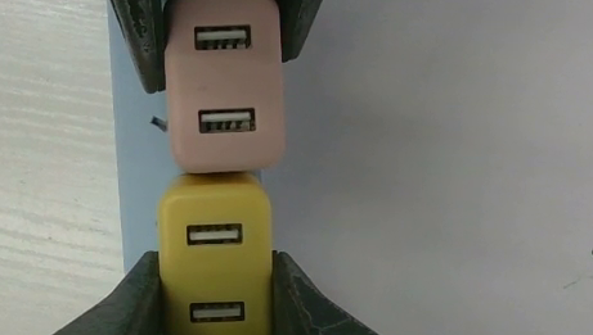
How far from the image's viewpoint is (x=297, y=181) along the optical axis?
199 mm

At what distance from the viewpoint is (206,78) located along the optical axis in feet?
0.383

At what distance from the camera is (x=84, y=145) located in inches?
7.31

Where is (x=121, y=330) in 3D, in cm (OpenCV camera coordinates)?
(-2.8, 2.7, 8.6)

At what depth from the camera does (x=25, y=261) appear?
18.3cm

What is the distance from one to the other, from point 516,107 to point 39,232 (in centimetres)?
17.5

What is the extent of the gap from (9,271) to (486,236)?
172mm

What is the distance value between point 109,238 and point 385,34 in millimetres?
120

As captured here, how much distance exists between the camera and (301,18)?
0.122m

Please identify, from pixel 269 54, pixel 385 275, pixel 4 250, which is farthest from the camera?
pixel 385 275

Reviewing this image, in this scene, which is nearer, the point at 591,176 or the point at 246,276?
the point at 246,276

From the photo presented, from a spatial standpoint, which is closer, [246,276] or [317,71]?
[246,276]

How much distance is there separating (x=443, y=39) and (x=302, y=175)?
0.068 m

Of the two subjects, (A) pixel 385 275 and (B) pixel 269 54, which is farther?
(A) pixel 385 275

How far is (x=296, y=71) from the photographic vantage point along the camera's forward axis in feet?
0.647

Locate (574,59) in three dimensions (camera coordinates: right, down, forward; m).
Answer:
(0.098, -0.038, 0.214)

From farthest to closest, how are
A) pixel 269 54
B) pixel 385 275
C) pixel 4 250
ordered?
pixel 385 275
pixel 4 250
pixel 269 54

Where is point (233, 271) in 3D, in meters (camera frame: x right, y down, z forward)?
(-0.014, 0.023, 0.120)

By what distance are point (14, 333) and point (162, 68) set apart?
124 mm

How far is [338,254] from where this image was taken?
20.3 centimetres

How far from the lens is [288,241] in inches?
7.84

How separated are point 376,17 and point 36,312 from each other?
0.520 feet

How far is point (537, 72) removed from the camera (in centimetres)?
21.2
